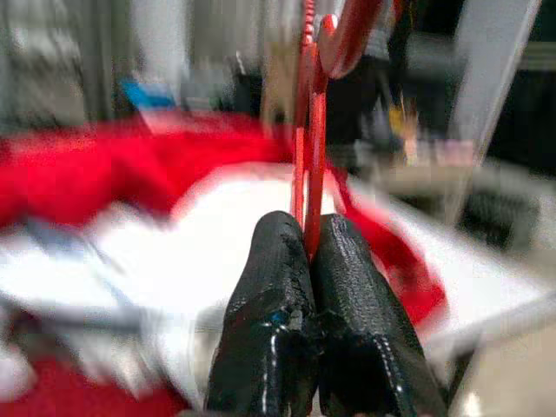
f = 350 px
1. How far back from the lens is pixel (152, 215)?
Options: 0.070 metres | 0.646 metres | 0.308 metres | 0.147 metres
0.308 metres
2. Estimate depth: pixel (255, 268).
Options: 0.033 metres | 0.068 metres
0.068 metres
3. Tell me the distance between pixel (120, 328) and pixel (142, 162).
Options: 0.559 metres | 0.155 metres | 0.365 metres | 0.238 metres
0.155 metres
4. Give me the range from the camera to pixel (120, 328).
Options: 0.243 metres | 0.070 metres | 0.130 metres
0.243 metres
